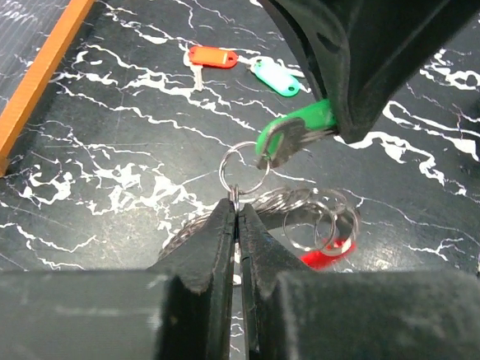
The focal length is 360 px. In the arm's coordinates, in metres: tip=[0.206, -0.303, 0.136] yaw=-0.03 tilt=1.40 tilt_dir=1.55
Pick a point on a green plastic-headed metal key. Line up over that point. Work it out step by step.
Green plastic-headed metal key: at (295, 129)
Spot straight below the gripper: (240, 276)
Error right in the image ≈ 0.024 m
Error up in the image ≈ 0.024 m
Image right, in the arm's axes = (cos(yaw), sin(yaw)) = (cos(-0.03), sin(-0.03)) = (1.000, -0.030)
Image up, in the arm's axes = (-sin(yaw), cos(yaw)) = (0.030, 1.000)
Move = error right × image right + error up × image up = 0.024 × (1.000, -0.030) + 0.024 × (0.030, 1.000) = (0.025, 0.023) m
New position = tip + move = (0.206, -0.303) + (0.025, 0.023) = (0.231, -0.280) m
Distance to move = √(0.025² + 0.023²) = 0.034 m
Lined up already (within 0.02 m)? 0.034 ≥ 0.02, so no
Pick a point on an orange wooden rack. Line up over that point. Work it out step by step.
Orange wooden rack: at (44, 72)
Spot straight below the gripper: (240, 276)
Error right in the image ≈ -0.180 m
Error up in the image ≈ 0.176 m
Image right, in the arm's axes = (cos(yaw), sin(yaw)) = (cos(-0.03), sin(-0.03)) = (1.000, -0.030)
Image up, in the arm's axes = (-sin(yaw), cos(yaw)) = (0.030, 1.000)
Move = error right × image right + error up × image up = -0.180 × (1.000, -0.030) + 0.176 × (0.030, 1.000) = (-0.175, 0.181) m
New position = tip + move = (0.206, -0.303) + (-0.175, 0.181) = (0.031, -0.122) m
Distance to move = √((-0.175)² + 0.181²) = 0.252 m
Lined up already (within 0.02 m)? 0.252 ≥ 0.02, so no
